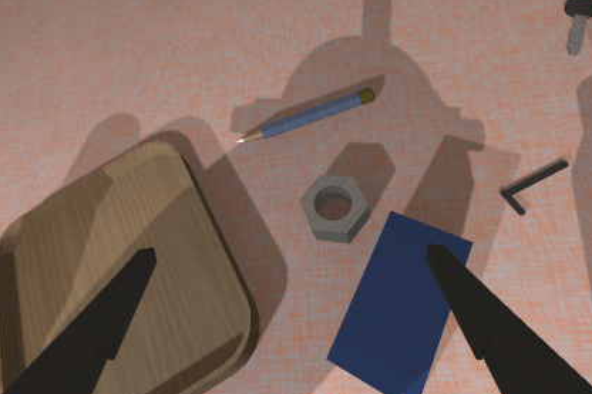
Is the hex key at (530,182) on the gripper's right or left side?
right
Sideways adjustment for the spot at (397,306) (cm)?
right: 4.6 cm
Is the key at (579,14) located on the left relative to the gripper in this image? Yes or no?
no
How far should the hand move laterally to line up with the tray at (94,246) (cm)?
left: 12.1 cm
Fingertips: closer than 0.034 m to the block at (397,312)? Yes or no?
no
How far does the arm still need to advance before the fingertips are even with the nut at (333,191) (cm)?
~10.2 cm
